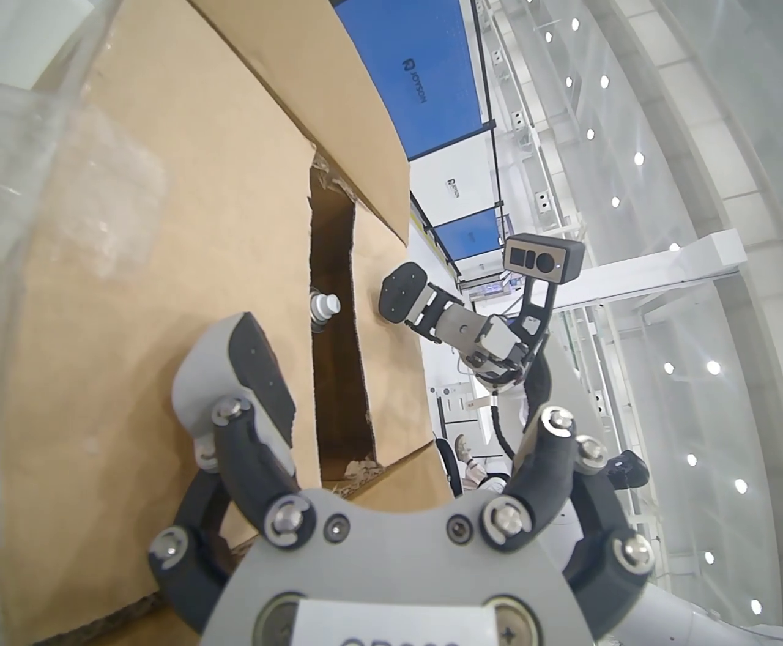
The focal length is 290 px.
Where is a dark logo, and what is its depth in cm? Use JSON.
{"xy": [408, 63], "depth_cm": 207.8}
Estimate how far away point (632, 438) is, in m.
5.50
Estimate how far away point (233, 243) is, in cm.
12.6
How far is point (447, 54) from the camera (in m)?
2.03
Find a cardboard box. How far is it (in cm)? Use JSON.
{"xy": [235, 111], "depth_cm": 13.5}
